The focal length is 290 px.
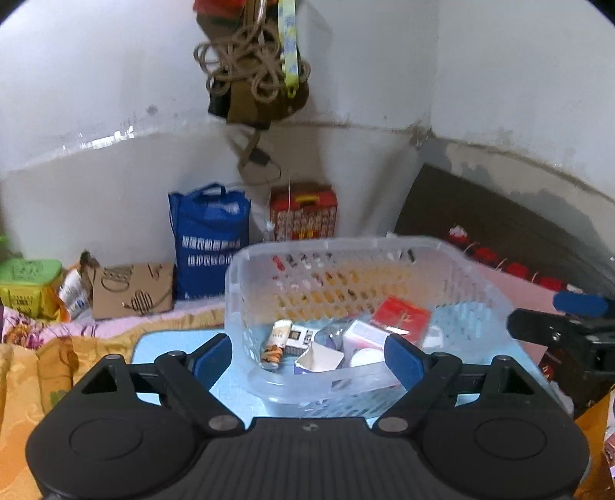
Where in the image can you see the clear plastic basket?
(346,269)

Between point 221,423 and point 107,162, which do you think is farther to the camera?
point 107,162

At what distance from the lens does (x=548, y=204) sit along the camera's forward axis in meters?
0.719

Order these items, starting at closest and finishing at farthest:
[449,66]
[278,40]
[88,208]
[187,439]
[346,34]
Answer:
[187,439], [278,40], [88,208], [346,34], [449,66]

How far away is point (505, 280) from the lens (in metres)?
0.768

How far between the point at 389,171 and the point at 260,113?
0.725 m

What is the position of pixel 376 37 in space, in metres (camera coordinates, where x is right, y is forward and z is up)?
(0.274, 0.815, 0.924)

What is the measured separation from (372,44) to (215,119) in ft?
2.237

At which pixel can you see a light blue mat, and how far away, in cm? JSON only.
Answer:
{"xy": [165, 342], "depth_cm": 34.1}

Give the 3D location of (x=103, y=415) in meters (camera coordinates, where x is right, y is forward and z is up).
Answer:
(-0.053, 0.054, -0.037)

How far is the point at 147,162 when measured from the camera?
73.9 centimetres

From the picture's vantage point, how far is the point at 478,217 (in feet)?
3.159

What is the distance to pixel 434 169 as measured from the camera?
3.765 ft

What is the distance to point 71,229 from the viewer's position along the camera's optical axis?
700 millimetres

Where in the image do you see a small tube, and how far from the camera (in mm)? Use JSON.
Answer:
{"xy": [279, 337], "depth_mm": 340}

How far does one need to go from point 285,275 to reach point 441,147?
1.164 meters

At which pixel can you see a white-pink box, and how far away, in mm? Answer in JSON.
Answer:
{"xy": [363, 335], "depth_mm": 278}

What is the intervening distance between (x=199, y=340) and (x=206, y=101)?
743 millimetres

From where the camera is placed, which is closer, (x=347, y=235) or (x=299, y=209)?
(x=299, y=209)

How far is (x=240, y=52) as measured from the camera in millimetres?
532

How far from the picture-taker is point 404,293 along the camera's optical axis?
0.382 meters
